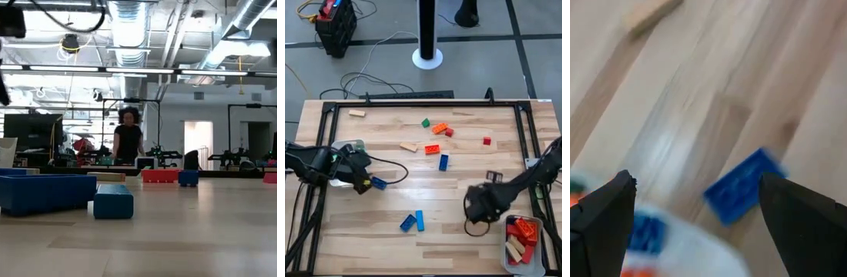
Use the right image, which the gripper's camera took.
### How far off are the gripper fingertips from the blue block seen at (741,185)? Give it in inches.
4.2in

